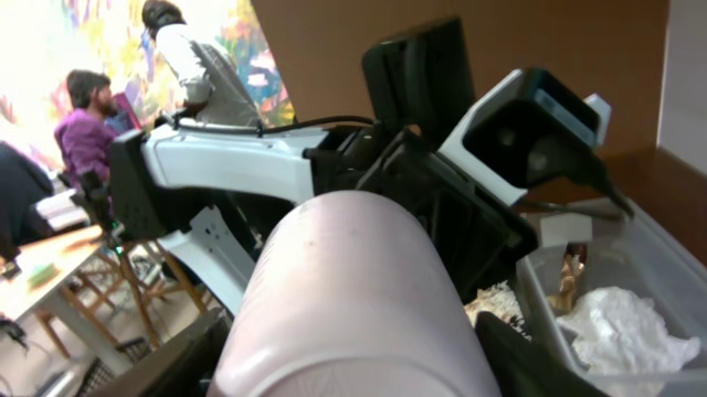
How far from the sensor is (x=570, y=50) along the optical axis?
773 mm

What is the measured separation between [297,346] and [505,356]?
1.70 inches

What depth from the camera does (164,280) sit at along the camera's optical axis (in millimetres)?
2091

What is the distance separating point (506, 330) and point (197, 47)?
1810 mm

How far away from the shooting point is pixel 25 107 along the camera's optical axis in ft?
8.594

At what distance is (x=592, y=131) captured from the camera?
0.490ft

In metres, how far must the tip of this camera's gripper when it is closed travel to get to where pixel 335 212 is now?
0.035

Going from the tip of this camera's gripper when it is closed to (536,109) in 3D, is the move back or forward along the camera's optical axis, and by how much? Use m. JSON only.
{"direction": "forward", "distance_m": 0.050}

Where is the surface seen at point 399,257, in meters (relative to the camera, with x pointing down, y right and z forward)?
(0.016, 0.013, 0.097)

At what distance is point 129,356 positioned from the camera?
167.0 cm

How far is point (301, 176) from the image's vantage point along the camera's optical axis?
11.92 inches

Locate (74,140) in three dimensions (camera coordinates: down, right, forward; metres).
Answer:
(-0.255, -1.231, 1.584)

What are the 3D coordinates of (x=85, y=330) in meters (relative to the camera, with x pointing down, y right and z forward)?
(0.506, -1.009, 1.352)

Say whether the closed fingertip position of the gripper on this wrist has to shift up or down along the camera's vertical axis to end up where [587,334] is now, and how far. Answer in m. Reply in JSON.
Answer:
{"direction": "down", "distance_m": 0.152}

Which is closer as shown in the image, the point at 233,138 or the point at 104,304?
the point at 233,138

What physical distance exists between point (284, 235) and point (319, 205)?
0.054 ft

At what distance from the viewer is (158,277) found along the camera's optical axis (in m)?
2.129

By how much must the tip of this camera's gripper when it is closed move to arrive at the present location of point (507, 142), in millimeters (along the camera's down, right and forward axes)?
(-60, 72, 69)

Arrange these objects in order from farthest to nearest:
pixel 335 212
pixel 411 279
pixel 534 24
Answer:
pixel 534 24 → pixel 335 212 → pixel 411 279

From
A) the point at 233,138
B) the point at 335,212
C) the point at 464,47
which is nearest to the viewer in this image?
the point at 335,212

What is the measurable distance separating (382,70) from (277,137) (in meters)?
0.124

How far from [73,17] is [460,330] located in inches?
122.93

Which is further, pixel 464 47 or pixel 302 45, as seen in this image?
pixel 302 45

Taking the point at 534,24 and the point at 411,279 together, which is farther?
the point at 534,24

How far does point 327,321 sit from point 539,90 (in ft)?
0.424

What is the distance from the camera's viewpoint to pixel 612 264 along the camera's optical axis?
60.0 cm

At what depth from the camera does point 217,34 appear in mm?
2279
